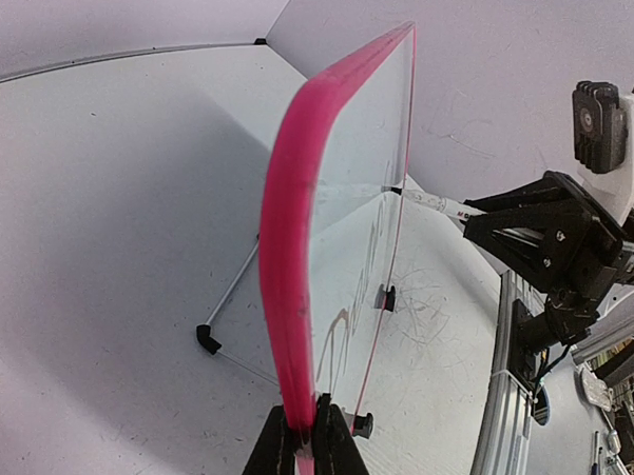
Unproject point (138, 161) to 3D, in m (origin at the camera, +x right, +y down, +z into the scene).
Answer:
(-0.188, -0.080, 0.342)

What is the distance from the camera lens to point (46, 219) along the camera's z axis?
0.248 metres

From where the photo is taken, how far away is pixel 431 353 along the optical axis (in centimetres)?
43.2

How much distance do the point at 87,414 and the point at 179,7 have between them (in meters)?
0.575

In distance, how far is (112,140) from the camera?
33.5cm

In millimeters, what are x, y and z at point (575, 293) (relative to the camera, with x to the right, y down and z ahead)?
(175, 38, 198)

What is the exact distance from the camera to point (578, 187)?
221mm

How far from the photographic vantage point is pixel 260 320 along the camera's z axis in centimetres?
32.3

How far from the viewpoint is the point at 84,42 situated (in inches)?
14.88

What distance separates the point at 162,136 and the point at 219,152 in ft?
0.243

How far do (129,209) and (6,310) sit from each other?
149 millimetres

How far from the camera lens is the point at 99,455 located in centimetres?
18.1

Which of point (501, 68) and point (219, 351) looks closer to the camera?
point (219, 351)

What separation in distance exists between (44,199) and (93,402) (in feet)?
0.596

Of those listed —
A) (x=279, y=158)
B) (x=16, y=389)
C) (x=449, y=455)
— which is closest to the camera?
(x=279, y=158)

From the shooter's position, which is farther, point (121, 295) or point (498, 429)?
point (498, 429)

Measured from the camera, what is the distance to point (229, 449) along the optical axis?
237 mm

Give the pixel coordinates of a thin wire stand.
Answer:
(226, 295)
